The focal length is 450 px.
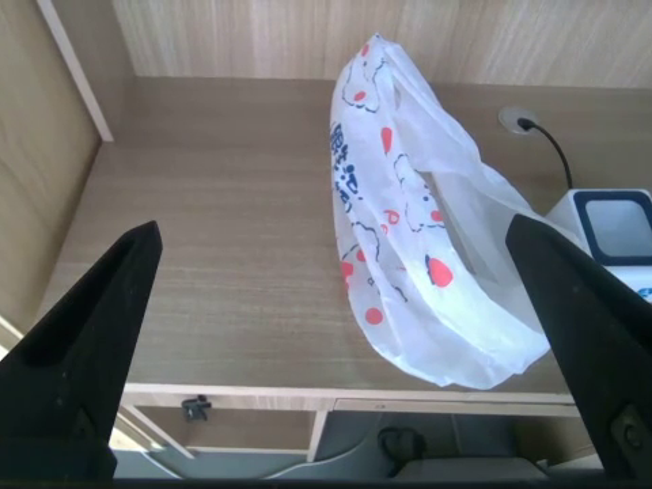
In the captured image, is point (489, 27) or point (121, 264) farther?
point (489, 27)

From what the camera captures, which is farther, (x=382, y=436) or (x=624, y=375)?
(x=382, y=436)

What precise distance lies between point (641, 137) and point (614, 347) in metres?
0.718

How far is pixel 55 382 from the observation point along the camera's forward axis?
0.239 feet

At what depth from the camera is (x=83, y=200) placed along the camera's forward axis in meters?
0.529

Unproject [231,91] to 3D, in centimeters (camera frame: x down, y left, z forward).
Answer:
(-22.6, 14.2, 66.7)

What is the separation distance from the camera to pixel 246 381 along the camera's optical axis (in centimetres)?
42.2

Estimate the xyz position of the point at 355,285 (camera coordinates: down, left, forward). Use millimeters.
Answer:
(41, -27, 449)

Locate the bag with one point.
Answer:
(425,260)

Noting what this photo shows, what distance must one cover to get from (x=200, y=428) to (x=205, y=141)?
0.642m

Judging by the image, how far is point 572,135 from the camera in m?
0.665

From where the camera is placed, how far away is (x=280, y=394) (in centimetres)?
42.5

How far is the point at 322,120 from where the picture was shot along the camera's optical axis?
0.645 meters

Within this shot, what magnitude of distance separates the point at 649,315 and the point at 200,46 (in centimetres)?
66.9

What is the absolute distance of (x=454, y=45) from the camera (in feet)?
2.148

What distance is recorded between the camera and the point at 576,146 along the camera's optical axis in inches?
25.68

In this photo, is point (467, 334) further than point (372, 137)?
No
